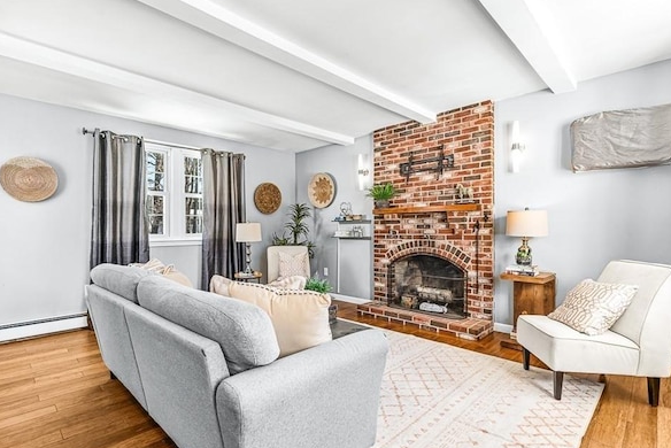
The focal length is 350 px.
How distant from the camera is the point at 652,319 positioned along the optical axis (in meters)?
2.27

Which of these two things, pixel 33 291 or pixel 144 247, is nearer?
pixel 33 291

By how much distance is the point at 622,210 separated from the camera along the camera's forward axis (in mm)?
3241

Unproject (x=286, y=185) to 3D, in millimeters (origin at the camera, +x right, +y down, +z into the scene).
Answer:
(-880, -685, 6205)

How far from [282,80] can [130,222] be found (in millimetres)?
2570

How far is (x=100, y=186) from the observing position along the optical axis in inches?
158

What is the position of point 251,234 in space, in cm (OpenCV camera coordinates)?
(-115, 15, 470)

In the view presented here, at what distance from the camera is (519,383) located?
2.61m

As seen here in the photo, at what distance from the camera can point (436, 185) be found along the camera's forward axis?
4.42 meters

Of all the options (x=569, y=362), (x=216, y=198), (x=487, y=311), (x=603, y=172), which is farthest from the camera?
(x=216, y=198)

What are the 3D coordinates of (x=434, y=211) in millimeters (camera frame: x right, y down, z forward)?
(1232, -149, 4374)

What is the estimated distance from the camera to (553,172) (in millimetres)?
3628

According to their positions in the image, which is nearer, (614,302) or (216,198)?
(614,302)

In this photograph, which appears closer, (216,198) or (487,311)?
(487,311)

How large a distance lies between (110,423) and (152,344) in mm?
905

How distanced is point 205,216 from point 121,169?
1.22 metres

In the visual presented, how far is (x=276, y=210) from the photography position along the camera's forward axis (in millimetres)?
5985

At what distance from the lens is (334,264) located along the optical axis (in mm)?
5643

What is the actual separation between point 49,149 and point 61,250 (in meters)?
1.12

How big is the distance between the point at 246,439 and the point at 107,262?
148 inches

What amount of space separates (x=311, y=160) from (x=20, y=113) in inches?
150

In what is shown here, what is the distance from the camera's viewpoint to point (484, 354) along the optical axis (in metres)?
3.19

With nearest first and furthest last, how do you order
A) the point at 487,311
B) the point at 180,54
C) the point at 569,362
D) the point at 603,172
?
the point at 569,362
the point at 180,54
the point at 603,172
the point at 487,311
